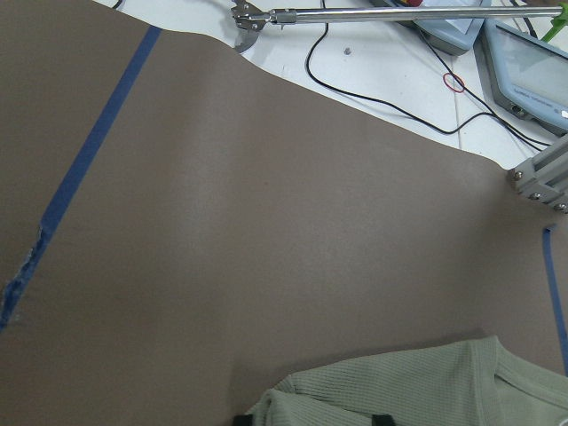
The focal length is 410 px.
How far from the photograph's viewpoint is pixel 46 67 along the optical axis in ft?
0.944

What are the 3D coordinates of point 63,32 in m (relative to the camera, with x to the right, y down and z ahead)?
(-0.165, -0.137, 0.307)

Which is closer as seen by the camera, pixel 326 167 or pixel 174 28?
pixel 326 167

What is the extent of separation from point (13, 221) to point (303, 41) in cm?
46.3

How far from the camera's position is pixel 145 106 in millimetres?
302

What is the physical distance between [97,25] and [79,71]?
0.052 m

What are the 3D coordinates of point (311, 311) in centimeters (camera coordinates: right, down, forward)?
(1.7, 6.3, 27.1)

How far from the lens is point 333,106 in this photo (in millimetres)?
376

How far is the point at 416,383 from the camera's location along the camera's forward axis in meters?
0.258

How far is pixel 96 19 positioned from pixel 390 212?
28.0 centimetres

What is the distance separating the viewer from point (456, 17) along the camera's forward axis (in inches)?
25.61

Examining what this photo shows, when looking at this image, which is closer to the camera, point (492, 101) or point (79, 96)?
point (79, 96)

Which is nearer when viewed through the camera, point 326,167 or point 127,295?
point 127,295

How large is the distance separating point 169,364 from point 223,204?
0.109m

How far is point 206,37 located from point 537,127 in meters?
0.588

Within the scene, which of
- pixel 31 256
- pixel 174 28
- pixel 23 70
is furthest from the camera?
pixel 174 28

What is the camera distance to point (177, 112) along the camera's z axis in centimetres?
31.0

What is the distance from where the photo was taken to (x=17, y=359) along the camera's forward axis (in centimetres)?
20.3

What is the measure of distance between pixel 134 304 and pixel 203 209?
0.253 feet

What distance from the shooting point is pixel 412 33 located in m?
0.693

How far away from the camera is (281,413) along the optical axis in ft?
0.690

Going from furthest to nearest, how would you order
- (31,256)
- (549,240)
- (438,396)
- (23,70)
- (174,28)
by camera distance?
(174,28) → (549,240) → (23,70) → (438,396) → (31,256)

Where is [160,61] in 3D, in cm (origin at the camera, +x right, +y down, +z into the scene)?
(-9.8, -12.2, 32.7)
